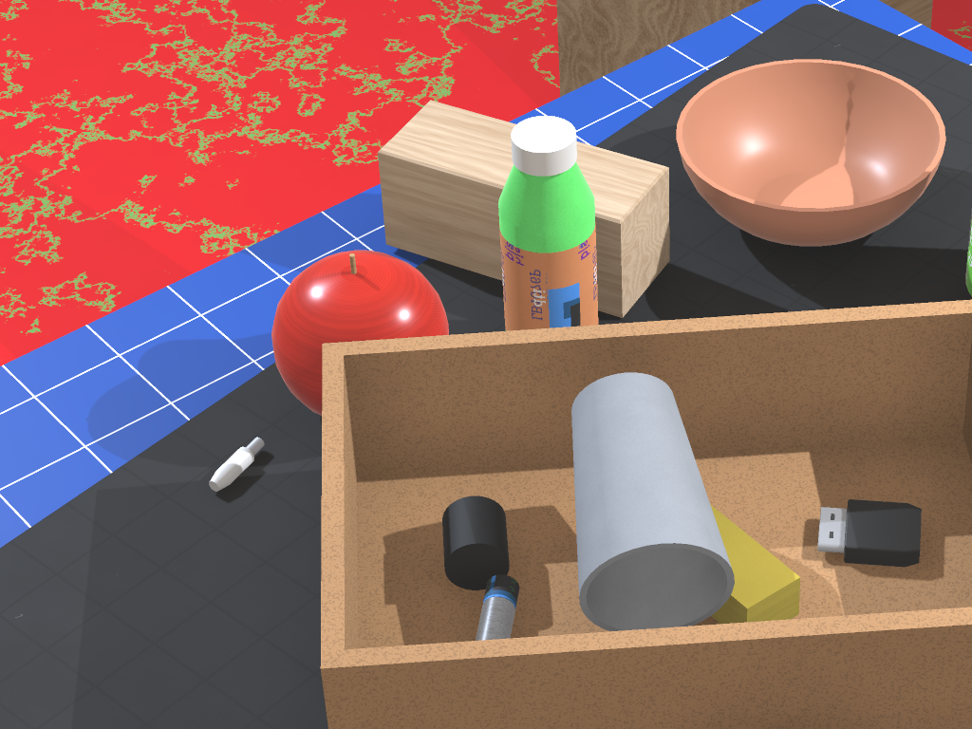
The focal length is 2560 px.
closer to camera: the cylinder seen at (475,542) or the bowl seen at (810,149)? The cylinder.
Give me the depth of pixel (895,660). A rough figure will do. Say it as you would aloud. One thousand three millimetres.
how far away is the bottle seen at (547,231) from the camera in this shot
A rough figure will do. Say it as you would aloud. One thousand one hundred eighty millimetres.
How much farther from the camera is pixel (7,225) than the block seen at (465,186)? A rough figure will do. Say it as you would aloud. One thousand five hundred twelve millimetres.
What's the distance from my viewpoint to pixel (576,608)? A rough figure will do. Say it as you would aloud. One thousand one hundred ten millimetres.
